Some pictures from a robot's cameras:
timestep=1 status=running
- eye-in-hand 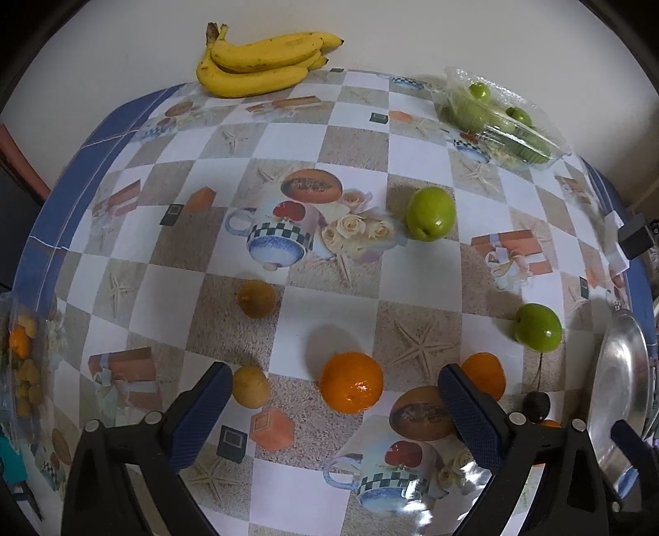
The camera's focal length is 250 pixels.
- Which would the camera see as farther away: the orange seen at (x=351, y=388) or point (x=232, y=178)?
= point (x=232, y=178)
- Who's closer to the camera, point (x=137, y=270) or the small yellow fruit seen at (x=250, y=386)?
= small yellow fruit seen at (x=250, y=386)
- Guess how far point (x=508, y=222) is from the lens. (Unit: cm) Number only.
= 20.2
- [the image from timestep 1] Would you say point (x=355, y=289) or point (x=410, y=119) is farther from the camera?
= point (x=410, y=119)
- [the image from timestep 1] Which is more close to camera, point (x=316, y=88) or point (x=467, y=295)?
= point (x=467, y=295)
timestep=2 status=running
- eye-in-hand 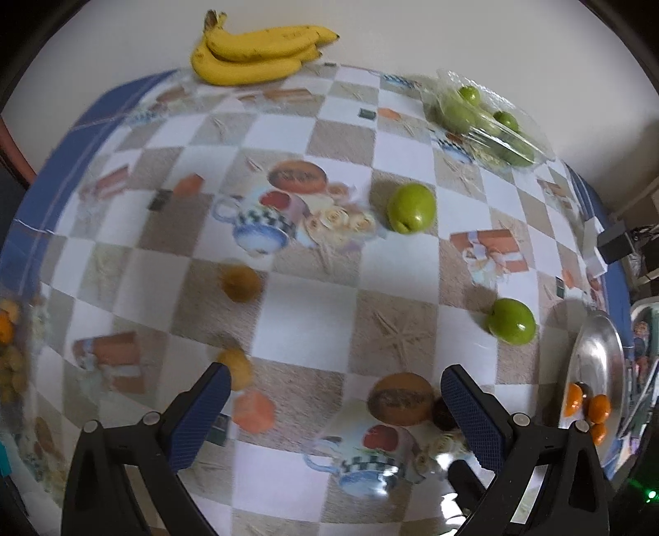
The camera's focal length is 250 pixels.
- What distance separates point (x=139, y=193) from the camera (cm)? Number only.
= 18.7
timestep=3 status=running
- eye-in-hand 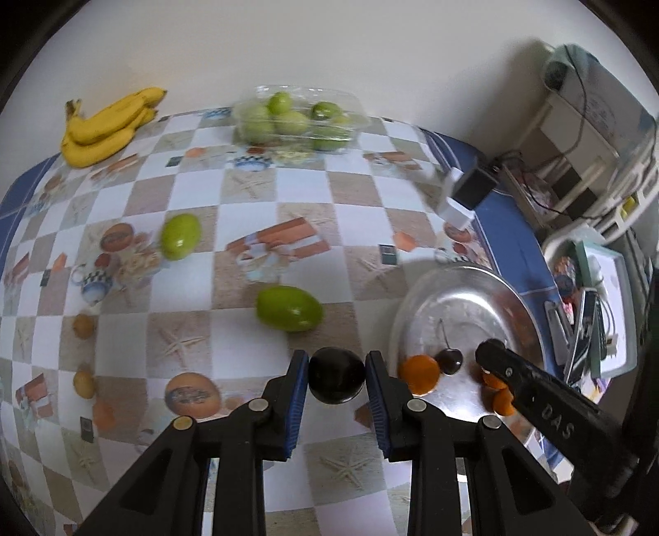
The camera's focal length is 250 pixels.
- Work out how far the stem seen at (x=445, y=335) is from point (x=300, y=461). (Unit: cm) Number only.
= 19.0
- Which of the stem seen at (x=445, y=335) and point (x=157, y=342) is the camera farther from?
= stem seen at (x=445, y=335)
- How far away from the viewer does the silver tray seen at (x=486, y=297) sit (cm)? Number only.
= 27.4
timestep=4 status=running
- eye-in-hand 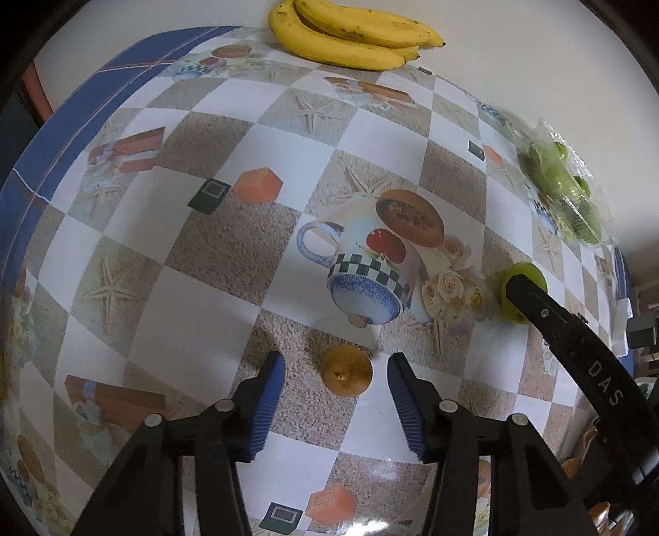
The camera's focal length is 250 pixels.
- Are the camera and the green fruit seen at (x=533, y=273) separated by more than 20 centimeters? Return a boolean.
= false
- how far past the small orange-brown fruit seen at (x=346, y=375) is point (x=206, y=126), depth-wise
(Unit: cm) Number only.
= 3.8
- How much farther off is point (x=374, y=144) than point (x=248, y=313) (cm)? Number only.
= 4.3
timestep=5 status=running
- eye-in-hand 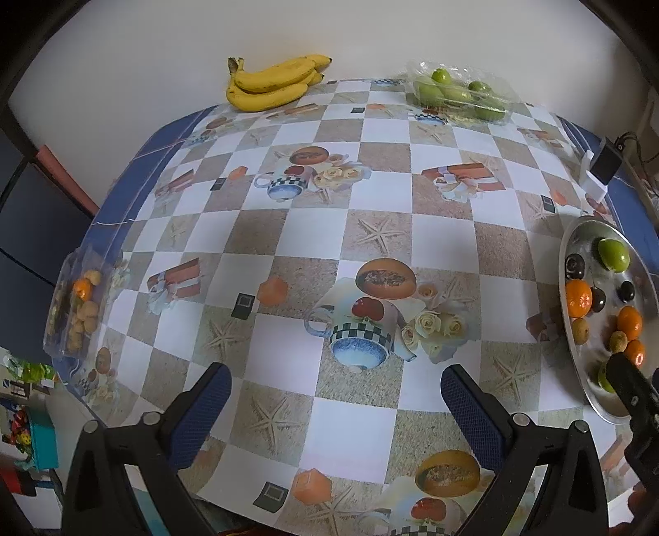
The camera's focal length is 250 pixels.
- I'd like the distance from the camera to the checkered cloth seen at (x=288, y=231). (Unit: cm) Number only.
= 25.8
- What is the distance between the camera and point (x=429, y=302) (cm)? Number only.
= 20.5
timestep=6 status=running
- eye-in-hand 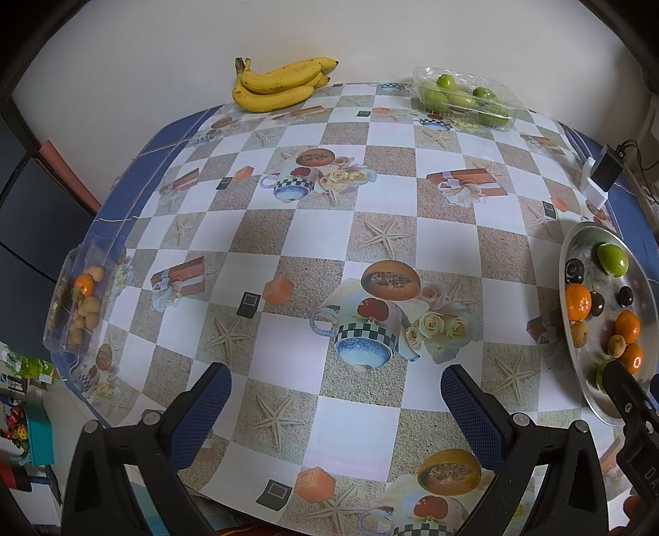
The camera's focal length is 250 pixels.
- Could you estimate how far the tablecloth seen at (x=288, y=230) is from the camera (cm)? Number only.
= 26.4
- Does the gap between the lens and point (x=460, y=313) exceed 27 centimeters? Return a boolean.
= false
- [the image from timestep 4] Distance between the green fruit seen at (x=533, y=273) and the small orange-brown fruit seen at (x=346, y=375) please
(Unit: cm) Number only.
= 14.7
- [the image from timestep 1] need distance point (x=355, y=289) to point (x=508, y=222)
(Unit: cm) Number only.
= 17.5
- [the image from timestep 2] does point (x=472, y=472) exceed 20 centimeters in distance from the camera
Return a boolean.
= false
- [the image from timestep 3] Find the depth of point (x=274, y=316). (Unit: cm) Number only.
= 19.3
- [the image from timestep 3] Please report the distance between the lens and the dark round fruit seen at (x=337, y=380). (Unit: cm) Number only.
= 11.3
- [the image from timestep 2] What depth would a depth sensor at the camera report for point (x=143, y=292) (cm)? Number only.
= 16.3
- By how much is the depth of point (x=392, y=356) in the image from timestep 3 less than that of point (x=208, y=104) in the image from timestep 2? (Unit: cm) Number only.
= 3.8
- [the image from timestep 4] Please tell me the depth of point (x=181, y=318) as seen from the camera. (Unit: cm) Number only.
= 12.1
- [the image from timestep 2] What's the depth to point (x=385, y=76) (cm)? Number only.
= 29.5
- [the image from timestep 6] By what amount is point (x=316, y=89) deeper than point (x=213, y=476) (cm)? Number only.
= 24.5
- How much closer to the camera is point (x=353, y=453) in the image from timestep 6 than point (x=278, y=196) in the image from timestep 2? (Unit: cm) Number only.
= 3.2
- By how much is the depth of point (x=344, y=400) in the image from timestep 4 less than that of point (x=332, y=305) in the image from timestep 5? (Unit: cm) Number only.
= 9.0
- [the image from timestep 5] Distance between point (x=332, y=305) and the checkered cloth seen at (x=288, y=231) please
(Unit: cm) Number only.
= 9.6
